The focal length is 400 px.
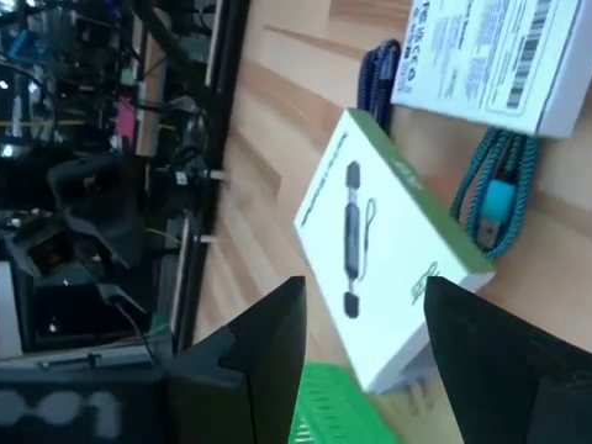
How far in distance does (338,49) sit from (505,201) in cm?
20.8

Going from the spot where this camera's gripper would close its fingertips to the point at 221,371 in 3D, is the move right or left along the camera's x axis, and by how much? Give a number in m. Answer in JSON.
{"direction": "left", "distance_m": 0.031}

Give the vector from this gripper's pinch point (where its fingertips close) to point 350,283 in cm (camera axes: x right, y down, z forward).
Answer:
(0.7, 1.0, 8.6)

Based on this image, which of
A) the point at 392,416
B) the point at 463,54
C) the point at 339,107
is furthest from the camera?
the point at 339,107

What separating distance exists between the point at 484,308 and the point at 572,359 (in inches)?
0.87

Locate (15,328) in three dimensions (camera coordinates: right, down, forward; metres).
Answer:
(-3.007, 1.151, 4.544)

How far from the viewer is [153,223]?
60.9cm

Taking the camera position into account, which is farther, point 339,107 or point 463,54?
point 339,107

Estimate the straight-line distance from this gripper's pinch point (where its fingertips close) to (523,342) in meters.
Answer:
0.047

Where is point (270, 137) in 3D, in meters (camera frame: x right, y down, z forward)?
(-0.026, -0.092, 0.439)

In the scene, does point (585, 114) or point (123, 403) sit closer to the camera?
point (123, 403)

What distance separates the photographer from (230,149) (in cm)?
58.0

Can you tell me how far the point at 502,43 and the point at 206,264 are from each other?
587 mm

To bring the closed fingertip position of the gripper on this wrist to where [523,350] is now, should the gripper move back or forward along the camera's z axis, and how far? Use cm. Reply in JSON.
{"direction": "back", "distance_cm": 4.6}

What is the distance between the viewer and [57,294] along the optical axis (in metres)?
4.592

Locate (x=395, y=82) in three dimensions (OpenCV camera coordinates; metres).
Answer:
(0.057, -0.080, 0.224)

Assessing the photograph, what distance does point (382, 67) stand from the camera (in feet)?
0.793

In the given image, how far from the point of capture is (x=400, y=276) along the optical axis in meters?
0.162

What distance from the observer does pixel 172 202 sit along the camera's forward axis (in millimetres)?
607

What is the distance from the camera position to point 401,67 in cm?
21.9

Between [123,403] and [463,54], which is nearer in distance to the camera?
[123,403]

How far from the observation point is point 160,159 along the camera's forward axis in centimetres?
62.4

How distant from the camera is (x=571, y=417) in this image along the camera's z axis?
0.049 m

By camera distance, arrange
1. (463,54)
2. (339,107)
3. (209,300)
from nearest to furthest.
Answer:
(463,54) < (339,107) < (209,300)

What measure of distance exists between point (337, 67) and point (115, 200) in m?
0.243

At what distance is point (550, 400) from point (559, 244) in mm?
122

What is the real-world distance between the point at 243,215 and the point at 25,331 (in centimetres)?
505.0
